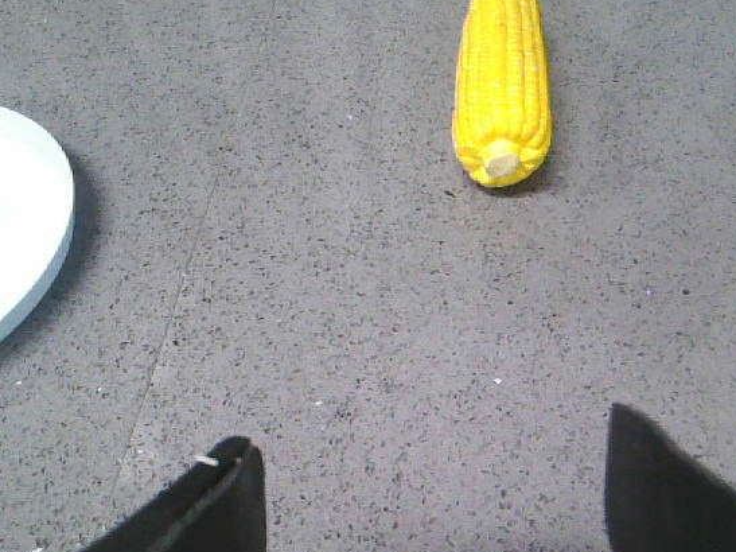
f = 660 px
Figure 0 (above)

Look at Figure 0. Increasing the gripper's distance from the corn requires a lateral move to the left.
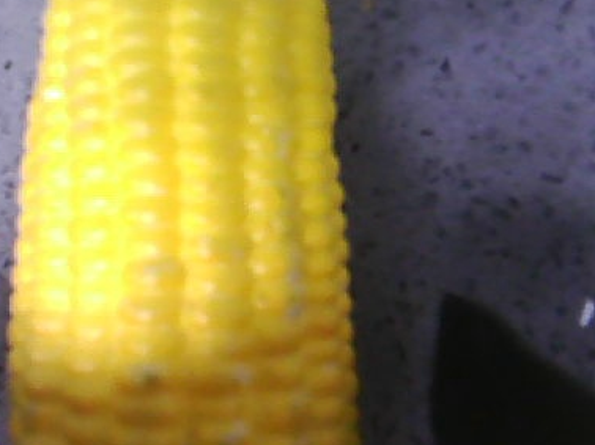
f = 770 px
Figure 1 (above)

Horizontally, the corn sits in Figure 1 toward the left.
